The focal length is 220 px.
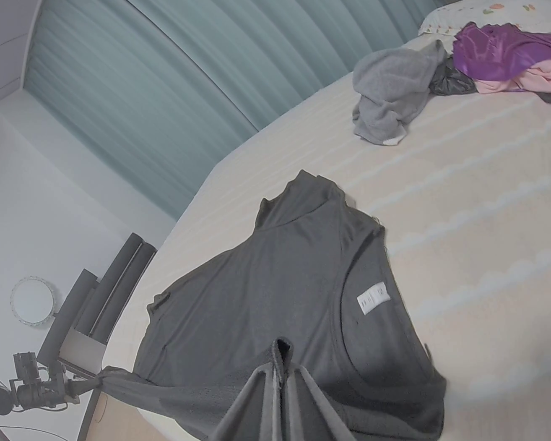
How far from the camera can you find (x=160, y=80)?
1.46m

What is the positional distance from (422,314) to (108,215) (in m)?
2.68

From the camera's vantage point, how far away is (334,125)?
0.58m

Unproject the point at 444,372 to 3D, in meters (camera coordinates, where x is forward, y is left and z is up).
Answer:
(0.111, -0.128, -0.107)

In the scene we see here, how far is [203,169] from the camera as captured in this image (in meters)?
2.00

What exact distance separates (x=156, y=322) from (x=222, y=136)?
1.58 m

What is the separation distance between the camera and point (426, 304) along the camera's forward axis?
0.518 feet

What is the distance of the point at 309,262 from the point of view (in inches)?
10.93

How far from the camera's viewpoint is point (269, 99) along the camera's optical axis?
1.47 m

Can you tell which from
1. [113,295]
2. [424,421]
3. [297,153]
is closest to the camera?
[424,421]

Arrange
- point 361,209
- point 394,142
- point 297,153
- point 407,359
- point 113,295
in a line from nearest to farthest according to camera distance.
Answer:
point 407,359
point 361,209
point 394,142
point 297,153
point 113,295

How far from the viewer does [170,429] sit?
0.22 m

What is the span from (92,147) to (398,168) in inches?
111.84

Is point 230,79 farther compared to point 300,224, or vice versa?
point 230,79

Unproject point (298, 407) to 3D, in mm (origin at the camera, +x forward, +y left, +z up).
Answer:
(54, -8, -59)

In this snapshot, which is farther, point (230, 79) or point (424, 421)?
point (230, 79)

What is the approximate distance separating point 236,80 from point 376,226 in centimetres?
158.7

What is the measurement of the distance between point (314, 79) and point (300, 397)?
1617 millimetres

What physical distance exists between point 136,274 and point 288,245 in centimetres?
228.5

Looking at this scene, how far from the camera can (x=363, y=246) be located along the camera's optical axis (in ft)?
0.78

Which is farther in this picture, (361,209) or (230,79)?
(230,79)

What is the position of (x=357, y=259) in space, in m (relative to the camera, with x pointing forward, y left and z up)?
(0.235, -0.094, -0.043)

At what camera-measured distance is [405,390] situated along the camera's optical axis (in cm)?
11.4
